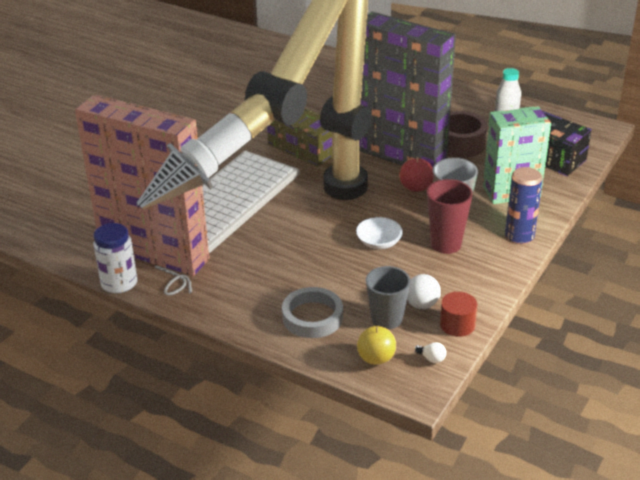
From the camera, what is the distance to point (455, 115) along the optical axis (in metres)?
2.15

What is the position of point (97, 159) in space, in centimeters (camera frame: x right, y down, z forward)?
(-36.9, -13.4, 177.2)

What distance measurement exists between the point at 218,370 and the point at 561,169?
990mm

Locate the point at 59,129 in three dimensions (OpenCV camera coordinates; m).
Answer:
(-0.541, -0.230, 2.220)

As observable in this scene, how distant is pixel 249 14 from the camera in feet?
11.10

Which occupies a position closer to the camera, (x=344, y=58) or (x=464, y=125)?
(x=344, y=58)

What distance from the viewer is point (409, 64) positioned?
195.0cm

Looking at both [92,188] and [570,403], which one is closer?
[92,188]

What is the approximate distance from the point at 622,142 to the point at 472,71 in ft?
5.34

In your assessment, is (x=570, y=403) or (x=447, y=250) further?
(x=570, y=403)

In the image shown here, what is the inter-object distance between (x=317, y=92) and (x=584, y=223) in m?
1.06

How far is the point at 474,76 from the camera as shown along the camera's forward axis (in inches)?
145.57

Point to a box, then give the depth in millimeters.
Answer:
(407, 89), 1983 millimeters

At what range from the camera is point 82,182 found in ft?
6.77

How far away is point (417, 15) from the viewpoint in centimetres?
407.9

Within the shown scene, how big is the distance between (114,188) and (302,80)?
39.3 centimetres

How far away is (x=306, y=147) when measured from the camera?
2.08 metres

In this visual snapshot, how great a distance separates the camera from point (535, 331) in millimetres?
2669
